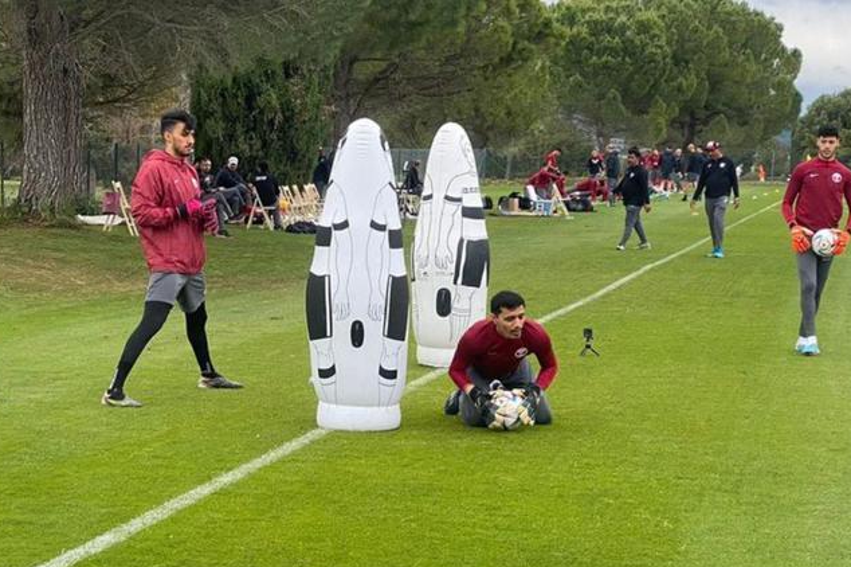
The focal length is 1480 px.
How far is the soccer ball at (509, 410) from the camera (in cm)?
1006.2
